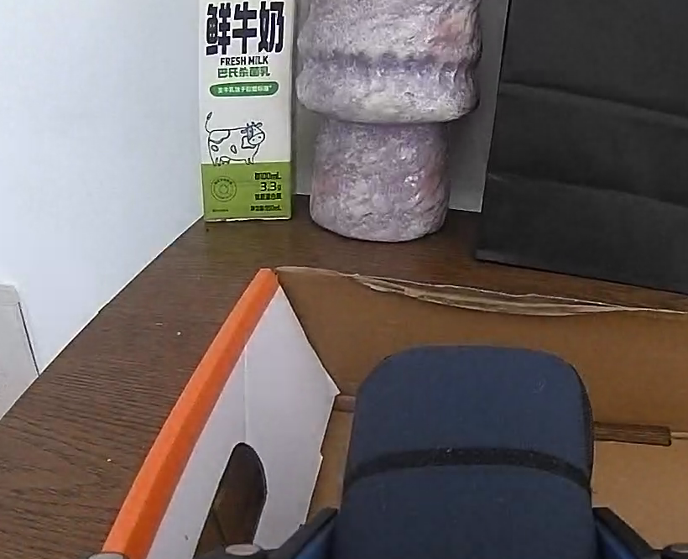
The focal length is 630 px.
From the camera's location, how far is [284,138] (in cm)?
47.7

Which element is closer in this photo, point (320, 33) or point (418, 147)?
point (320, 33)

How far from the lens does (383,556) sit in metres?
0.107

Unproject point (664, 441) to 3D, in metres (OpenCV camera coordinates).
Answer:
(0.151, 0.075, 0.262)

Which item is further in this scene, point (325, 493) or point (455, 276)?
point (455, 276)

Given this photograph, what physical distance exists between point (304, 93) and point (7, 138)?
432 millimetres

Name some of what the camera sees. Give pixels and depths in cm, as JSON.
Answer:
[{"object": "box", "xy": [682, 341], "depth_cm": 24.6}, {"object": "blue case", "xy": [466, 475], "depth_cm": 11.7}]

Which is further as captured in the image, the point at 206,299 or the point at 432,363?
the point at 206,299

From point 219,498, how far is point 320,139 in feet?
1.085

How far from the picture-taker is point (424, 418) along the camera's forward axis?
13.2cm

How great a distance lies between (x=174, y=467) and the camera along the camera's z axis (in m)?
0.167

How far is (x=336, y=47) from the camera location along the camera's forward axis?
400 millimetres

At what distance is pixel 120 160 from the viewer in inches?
24.64

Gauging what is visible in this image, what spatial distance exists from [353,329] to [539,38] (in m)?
0.238

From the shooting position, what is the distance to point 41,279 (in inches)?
28.78

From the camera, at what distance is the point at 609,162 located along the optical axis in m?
0.394

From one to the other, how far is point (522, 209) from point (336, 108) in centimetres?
14.5

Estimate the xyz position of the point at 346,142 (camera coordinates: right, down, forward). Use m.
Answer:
(0.000, -0.099, 0.446)
